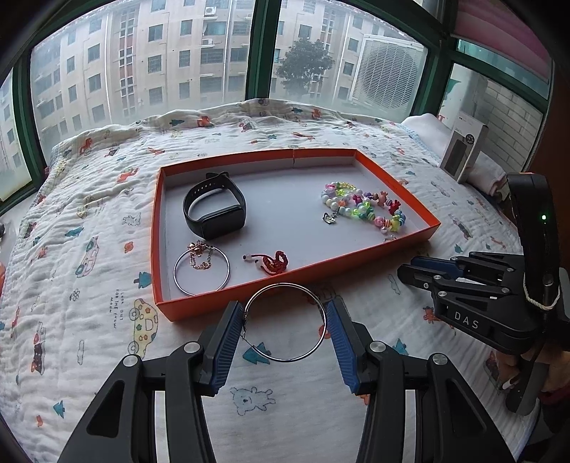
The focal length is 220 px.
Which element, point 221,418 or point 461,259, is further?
point 461,259

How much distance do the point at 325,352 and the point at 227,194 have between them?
0.199 m

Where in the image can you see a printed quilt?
(89, 214)

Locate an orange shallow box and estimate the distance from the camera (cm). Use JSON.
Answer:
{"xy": [292, 274], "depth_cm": 15.1}

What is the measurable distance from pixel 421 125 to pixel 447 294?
0.674 meters

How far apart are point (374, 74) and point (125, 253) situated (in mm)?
754

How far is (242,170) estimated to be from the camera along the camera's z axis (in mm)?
278

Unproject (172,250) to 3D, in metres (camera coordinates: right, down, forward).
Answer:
(-0.105, 0.002, 0.184)

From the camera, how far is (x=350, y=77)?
46.8 centimetres

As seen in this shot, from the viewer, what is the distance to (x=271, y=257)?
0.194 m

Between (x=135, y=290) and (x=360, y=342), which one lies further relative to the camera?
(x=135, y=290)

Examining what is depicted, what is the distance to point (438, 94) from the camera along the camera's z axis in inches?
20.12

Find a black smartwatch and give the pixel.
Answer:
(216, 208)

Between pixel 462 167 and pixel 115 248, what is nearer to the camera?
pixel 115 248

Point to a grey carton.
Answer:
(463, 150)

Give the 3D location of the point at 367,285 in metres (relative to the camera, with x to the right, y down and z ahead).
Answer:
(0.074, 0.034, 0.186)

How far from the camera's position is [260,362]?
0.133 metres

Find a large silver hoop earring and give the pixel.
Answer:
[285,358]

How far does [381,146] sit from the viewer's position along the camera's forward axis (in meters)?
0.427

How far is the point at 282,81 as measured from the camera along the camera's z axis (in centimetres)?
42.6

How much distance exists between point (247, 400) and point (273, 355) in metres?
0.037

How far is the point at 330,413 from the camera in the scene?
0.366 feet
